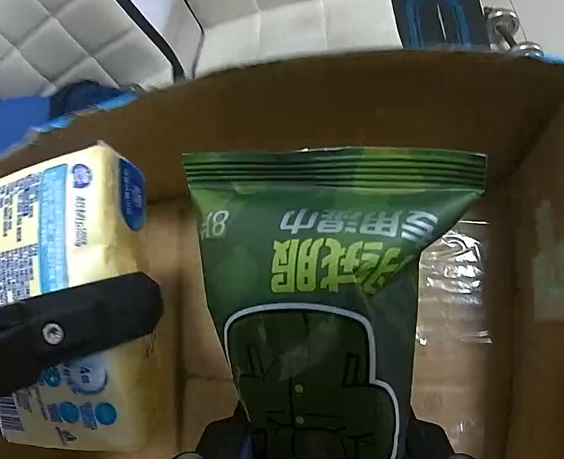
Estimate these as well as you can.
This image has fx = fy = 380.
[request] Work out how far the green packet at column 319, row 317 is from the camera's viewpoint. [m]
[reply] About 0.069 m.
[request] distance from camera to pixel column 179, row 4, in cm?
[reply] Looks like 62.8 cm.
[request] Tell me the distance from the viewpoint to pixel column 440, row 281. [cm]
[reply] Pixel column 440, row 281 sits about 17.9 cm away.
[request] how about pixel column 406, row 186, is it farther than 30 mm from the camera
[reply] yes
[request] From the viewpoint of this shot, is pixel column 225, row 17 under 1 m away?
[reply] yes
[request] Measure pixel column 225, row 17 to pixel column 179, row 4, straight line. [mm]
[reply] About 97 mm, straight-line.
